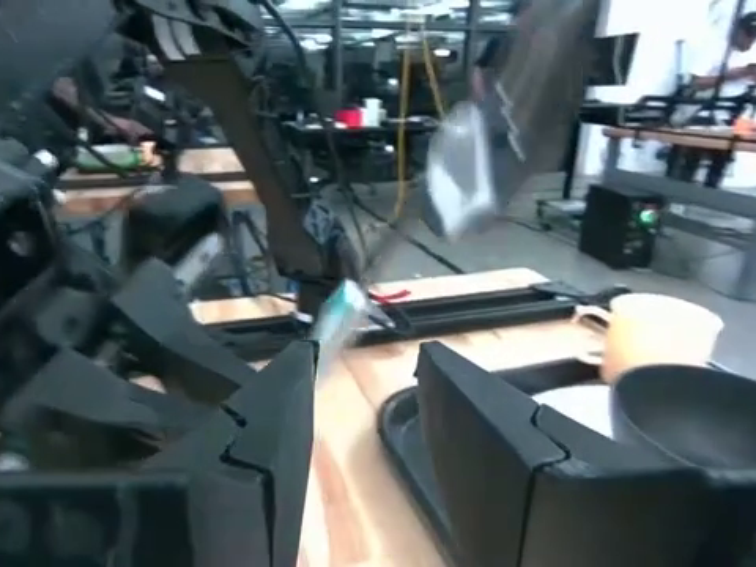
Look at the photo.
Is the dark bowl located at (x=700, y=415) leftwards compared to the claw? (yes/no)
No

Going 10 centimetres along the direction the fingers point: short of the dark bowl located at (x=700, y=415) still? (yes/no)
Yes

